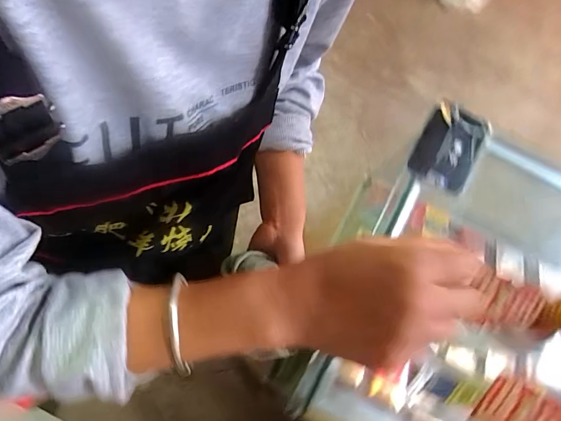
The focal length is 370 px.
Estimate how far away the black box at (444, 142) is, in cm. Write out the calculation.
Endpoints: (457, 105), (420, 180)
True size ≈ 13.1 cm
Size in pixels = √((457 − 420)² + (180 − 105)²) = 84 px
Depth = focal length × true size ÷ size in pixels = 370 × 13.1 ÷ 84 = 57.7 cm
